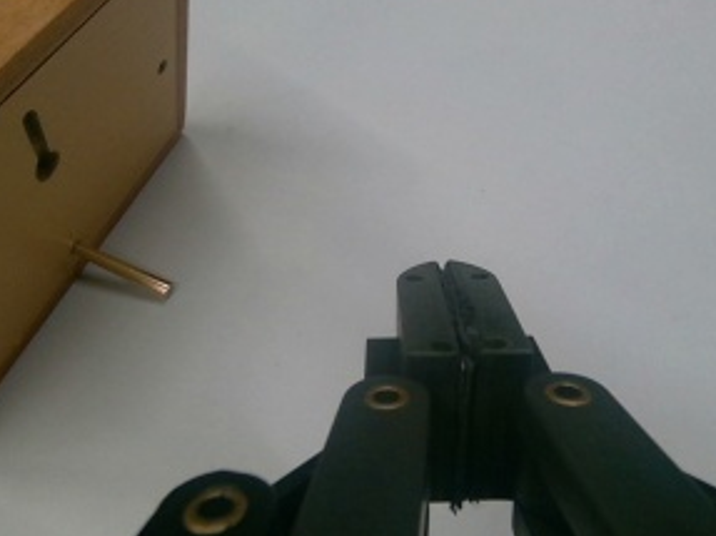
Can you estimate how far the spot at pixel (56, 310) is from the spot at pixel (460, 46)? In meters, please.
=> Best guess: 0.234m.
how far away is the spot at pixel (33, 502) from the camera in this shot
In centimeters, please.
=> Close to 18.8cm.
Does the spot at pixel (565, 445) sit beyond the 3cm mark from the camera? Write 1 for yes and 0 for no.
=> 1
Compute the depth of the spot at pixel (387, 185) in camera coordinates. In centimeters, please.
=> 24.4cm, roughly.
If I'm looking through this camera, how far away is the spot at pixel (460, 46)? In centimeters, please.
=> 29.1cm, roughly.
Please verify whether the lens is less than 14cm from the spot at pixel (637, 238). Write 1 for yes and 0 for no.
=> 0
